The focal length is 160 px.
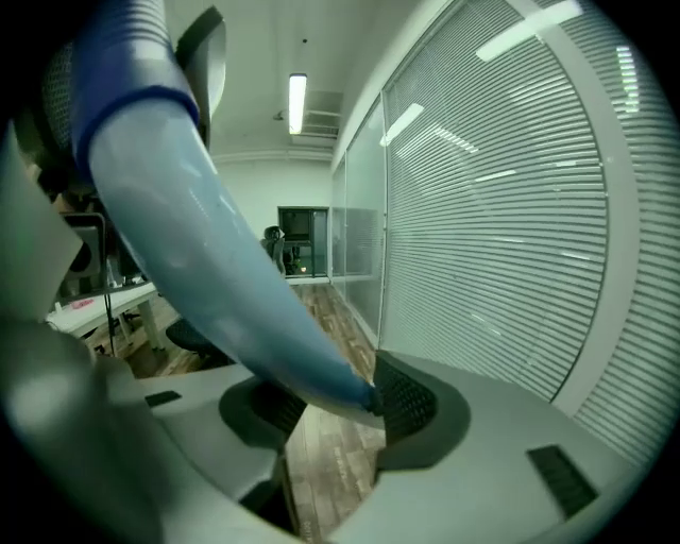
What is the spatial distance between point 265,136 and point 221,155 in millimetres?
1015

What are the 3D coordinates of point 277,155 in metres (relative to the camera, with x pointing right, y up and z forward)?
(-1.415, 2.521, 2.845)

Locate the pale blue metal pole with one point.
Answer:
(201, 244)

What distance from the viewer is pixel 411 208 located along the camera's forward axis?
0.920 m

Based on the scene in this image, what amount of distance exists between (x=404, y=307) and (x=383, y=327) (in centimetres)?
40.7

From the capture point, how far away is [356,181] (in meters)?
1.822

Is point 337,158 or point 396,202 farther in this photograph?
point 337,158

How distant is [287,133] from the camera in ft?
8.842

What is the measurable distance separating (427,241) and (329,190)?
3394 mm

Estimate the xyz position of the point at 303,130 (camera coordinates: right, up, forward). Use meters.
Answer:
(-0.795, 2.807, 2.481)

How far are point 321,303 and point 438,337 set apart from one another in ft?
6.918

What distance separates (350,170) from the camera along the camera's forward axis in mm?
2031

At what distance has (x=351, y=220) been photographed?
2.149 meters

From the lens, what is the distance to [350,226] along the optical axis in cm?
219.3

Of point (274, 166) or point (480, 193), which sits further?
point (274, 166)

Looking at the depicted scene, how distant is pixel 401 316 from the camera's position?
1.099 m

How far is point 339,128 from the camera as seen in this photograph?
2429mm

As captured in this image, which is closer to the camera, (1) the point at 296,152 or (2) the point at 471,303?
(2) the point at 471,303
